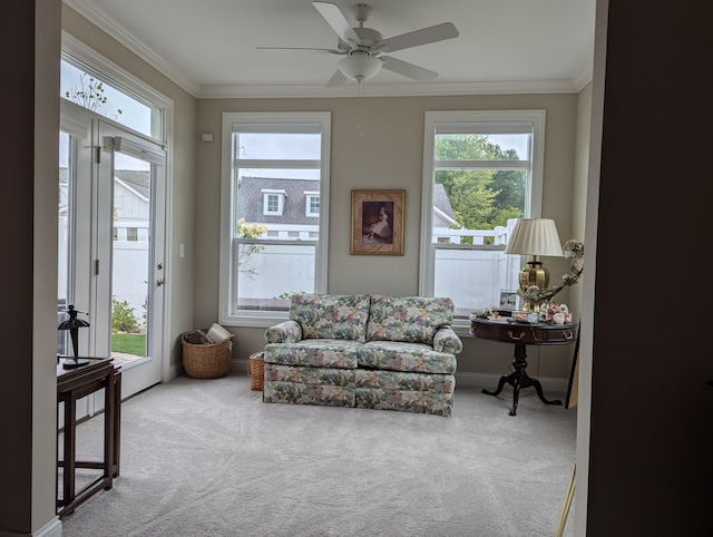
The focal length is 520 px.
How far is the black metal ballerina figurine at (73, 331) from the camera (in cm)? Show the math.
Edge pixels: (70, 304), (81, 366)
Real span ≈ 29.4 cm
Apparent span = √((81 − 70)² + (366 − 304)²) = 63 px
Distance = focal length × real span / apparent span = 520 × 29.4 / 63 = 242.7 cm
